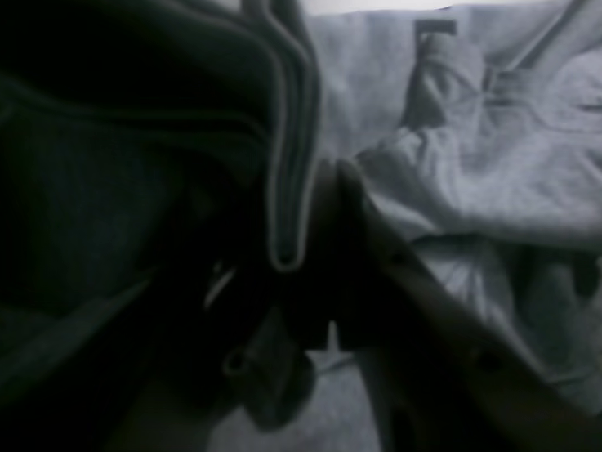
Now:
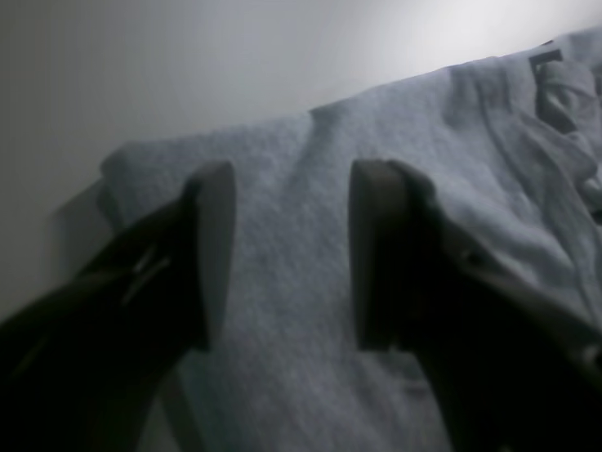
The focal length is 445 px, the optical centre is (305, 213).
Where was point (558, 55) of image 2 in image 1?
[452, 27]
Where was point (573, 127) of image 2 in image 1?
[443, 121]
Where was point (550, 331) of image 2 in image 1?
on the gripper
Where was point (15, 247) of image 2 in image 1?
out of view
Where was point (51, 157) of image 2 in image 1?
out of view
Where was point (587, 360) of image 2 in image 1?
on the gripper
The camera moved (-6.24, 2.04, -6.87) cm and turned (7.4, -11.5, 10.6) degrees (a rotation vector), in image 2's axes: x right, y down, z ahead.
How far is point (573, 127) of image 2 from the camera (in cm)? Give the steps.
Match in image 1: (443, 121)
Lens distortion: small
With the camera's turn undone = (443, 121) rotated by (-7.4, 11.5, -10.6) degrees = (528, 141)
Parallax in x = 528 − 573 = -45 px
Pixels from centre = 528 − 305 = 223 px
Depth = (focal length × move right − pixels from centre × move ahead) ÷ parallax = (445 × (-6.24) − 223 × (-6.87)) ÷ (-45) = (-2776.8 − (-1532.01)) ÷ (-45) = -1244.79 ÷ (-45) = 27.7 cm
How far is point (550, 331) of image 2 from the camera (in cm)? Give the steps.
Match in image 1: it moves with the camera, so can't triangulate
Depth by eye ≈ 6.2 cm
